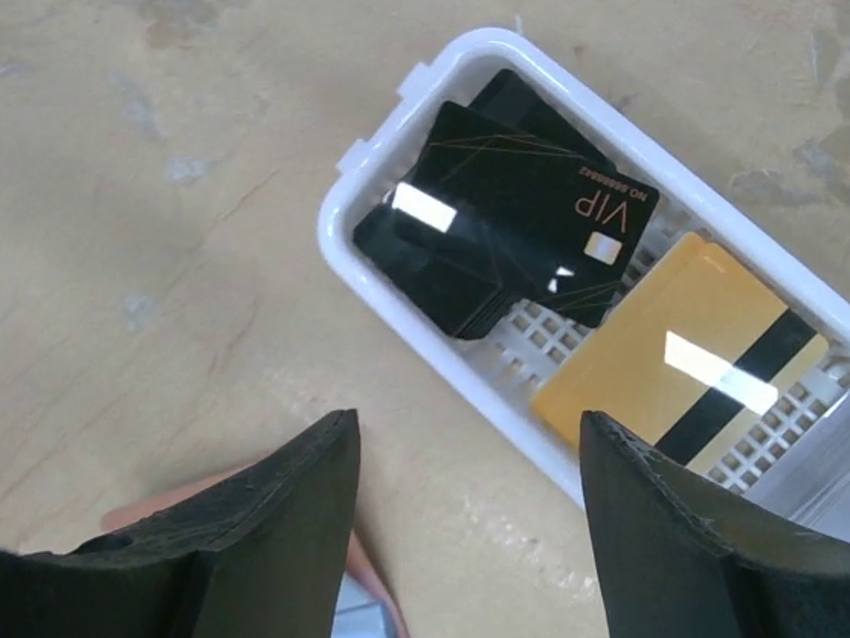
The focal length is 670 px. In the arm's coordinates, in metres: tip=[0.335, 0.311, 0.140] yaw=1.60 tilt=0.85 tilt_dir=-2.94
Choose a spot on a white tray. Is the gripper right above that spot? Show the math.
White tray: pixel (498, 367)
Spot straight below the gripper: (521, 393)
Gap right in the image ≈ -0.009 m
Gap up in the image ≈ 0.009 m
Image right, in the arm's axes = (cos(yaw), sin(yaw)) = (cos(1.60), sin(1.60)) = (-0.029, 1.000)
Image up, in the arm's axes = (-sin(yaw), cos(yaw)) = (-1.000, -0.029)
Move = gap right × image right + gap up × image up = -0.009 × (-0.029, 1.000) + 0.009 × (-1.000, -0.029) = (-0.009, -0.009) m
Goal = tip + move = (0.335, 0.311) + (-0.009, -0.009) = (0.326, 0.302) m
Distance to move = √((-0.009)² + (-0.009)²) = 0.013 m
Lined up (within 0.02 m)? 0.013 < 0.02, so yes
